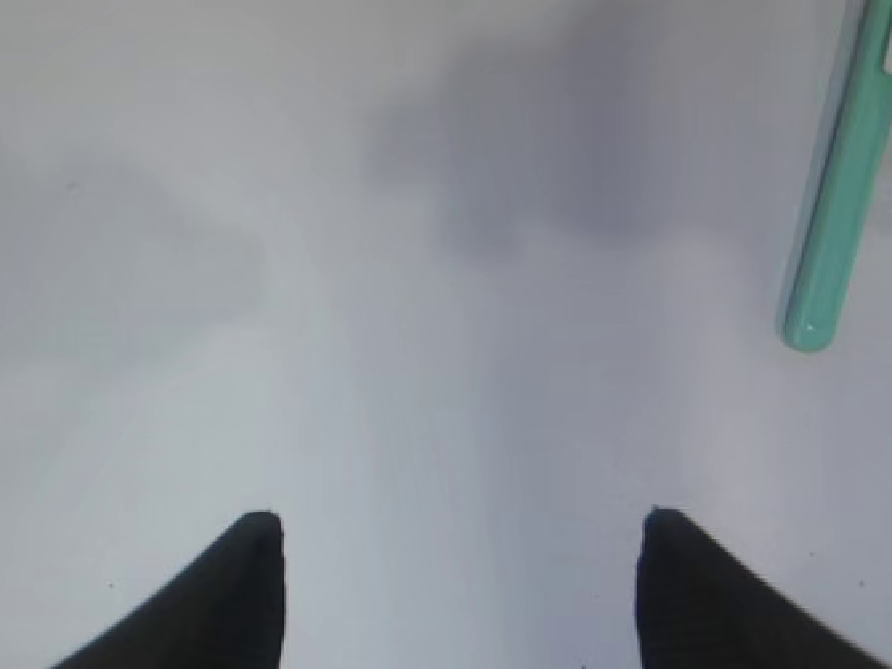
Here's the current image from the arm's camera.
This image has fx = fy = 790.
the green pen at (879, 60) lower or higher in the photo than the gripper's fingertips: higher
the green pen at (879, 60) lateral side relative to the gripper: right
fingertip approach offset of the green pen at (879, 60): 17.2 cm
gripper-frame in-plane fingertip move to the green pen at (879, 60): right by 13.4 cm, up by 7.4 cm
